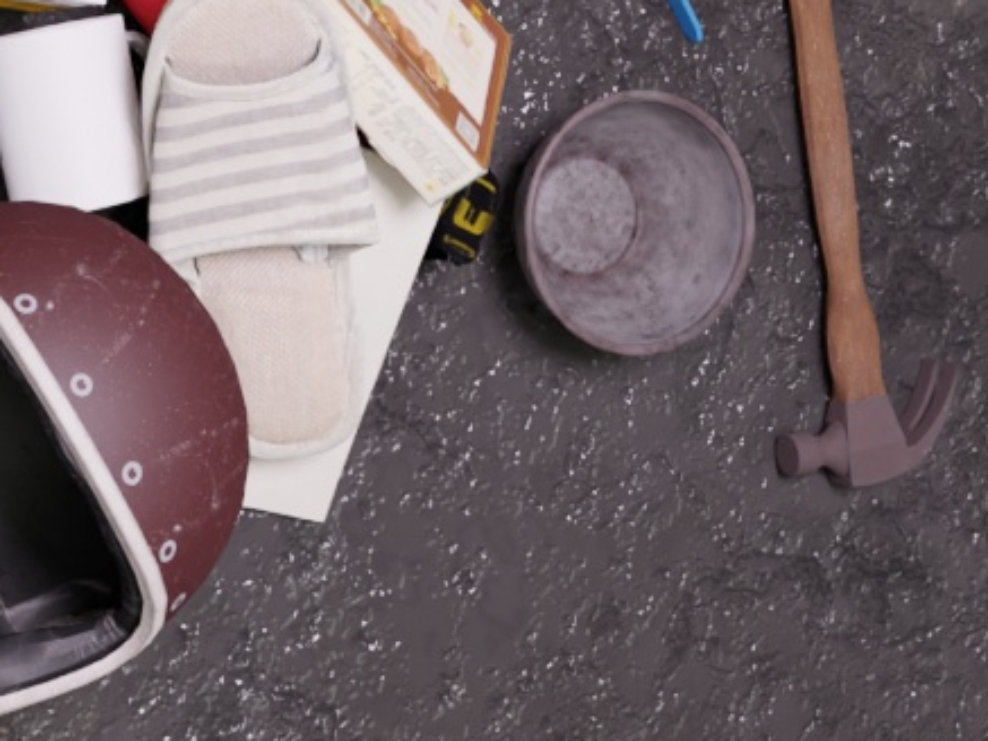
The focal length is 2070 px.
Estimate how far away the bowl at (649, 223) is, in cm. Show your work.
Opposite edges: (634, 91), (634, 357)
Actual size ≈ 15.0 cm
Size in pixels = 357 - 91 = 266 px
Depth = focal length · actual size / size in pixels = 2070 · 15.0 / 266 = 116.7 cm
